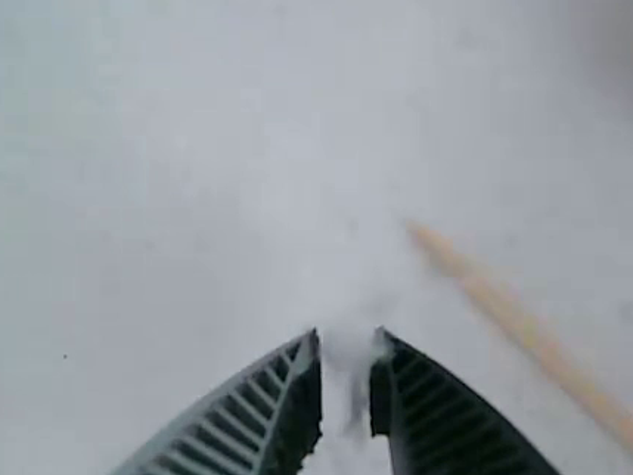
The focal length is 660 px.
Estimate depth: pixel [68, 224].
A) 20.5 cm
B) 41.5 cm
A) 20.5 cm
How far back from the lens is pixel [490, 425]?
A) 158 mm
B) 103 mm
B) 103 mm
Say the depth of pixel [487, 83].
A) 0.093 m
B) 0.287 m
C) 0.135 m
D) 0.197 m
D) 0.197 m
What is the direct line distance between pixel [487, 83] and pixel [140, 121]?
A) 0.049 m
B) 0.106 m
B) 0.106 m
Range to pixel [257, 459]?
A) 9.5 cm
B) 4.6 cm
A) 9.5 cm
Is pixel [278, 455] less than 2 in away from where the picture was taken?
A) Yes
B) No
B) No
